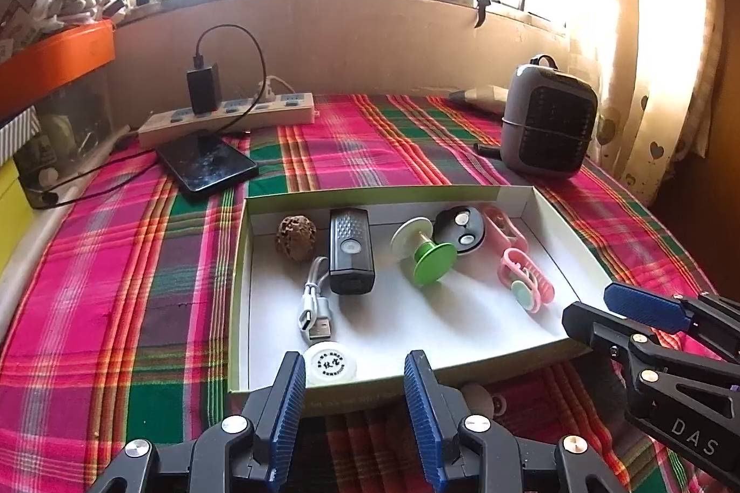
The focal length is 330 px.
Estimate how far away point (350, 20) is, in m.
0.452
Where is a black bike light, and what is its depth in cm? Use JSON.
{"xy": [350, 250], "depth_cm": 20.4}
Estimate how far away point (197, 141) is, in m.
0.351
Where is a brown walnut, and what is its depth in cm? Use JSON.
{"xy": [295, 237], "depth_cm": 20.9}
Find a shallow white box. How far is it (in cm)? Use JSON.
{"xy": [560, 227], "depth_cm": 22.9}
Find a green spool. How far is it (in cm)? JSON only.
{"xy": [425, 254], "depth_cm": 19.5}
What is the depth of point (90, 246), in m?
0.234
